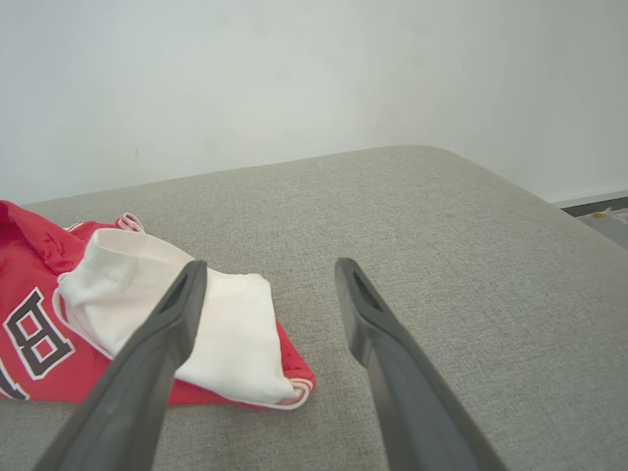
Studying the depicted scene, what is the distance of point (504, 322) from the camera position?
0.215 meters

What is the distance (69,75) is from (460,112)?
0.737 m

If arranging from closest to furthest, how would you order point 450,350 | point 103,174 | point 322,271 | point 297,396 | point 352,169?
point 297,396 → point 450,350 → point 322,271 → point 352,169 → point 103,174

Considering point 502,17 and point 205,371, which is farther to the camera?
point 502,17

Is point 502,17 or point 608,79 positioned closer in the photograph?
point 502,17

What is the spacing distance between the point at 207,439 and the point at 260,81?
560mm

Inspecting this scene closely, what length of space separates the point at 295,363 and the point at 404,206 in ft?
0.685

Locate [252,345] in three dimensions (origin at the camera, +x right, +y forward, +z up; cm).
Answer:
(-3.3, 17.0, -5.9)

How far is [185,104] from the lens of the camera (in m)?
0.553

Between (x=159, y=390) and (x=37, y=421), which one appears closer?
(x=159, y=390)

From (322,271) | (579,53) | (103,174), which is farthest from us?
(579,53)

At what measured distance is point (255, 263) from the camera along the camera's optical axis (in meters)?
0.255

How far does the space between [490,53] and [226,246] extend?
2.205 ft

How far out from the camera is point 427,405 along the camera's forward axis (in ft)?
0.214

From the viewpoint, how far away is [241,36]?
52.5 cm

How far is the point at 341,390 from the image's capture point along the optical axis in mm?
179

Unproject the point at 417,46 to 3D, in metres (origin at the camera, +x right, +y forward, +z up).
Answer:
(0.191, 0.608, 0.351)

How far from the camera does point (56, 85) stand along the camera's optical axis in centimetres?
48.3

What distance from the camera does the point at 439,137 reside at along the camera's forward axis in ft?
2.337

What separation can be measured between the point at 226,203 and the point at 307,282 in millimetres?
154

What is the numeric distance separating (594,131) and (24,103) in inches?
47.47

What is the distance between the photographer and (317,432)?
0.164 metres

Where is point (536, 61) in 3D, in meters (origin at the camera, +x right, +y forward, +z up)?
(0.452, 0.682, 0.355)
